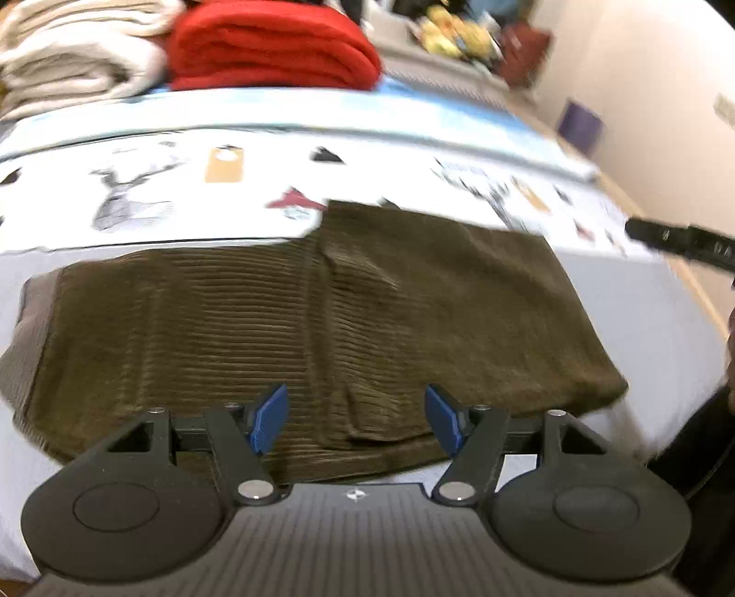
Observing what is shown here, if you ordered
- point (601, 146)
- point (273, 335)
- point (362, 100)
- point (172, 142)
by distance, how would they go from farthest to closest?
point (601, 146), point (362, 100), point (172, 142), point (273, 335)

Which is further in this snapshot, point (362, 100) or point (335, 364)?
point (362, 100)

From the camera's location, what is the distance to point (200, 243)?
0.346 metres

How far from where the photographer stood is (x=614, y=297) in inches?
19.33

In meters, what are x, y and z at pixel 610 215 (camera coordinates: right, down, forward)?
(0.760, -0.281, 0.804)

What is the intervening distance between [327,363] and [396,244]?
0.140 metres

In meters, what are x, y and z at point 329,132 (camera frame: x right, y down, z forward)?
(-0.062, -0.355, 0.630)

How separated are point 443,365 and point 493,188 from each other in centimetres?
50.5

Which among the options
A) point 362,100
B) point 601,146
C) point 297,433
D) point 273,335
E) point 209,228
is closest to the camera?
point 297,433

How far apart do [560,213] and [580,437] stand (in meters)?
0.757

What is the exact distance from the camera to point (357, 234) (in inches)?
12.53

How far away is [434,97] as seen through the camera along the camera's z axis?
1075 millimetres

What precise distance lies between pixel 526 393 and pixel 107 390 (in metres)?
0.339

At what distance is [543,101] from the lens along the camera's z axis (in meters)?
1.367

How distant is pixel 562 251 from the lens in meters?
0.538

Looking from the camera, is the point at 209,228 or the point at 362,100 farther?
the point at 362,100

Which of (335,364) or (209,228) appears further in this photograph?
(209,228)

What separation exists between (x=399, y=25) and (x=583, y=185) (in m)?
1.616

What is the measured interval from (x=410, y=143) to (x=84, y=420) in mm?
744

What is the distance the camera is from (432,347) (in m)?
0.285

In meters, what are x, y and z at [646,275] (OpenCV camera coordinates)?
(0.696, -0.078, 0.612)

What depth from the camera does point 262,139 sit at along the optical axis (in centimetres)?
55.2

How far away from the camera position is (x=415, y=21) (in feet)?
5.370
